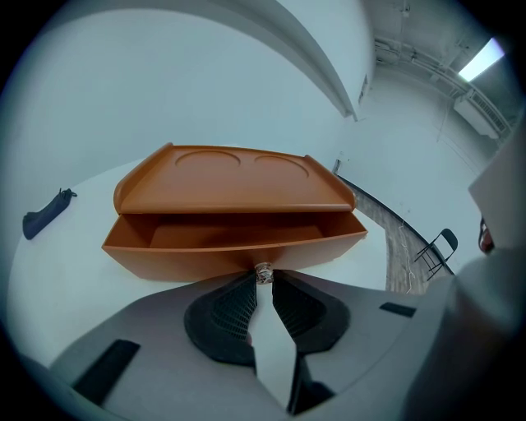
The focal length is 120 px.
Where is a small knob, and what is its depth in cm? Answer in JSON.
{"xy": [263, 272], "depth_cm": 8.2}
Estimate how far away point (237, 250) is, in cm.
7.0
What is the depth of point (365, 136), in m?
2.005
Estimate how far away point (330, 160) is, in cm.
228.1
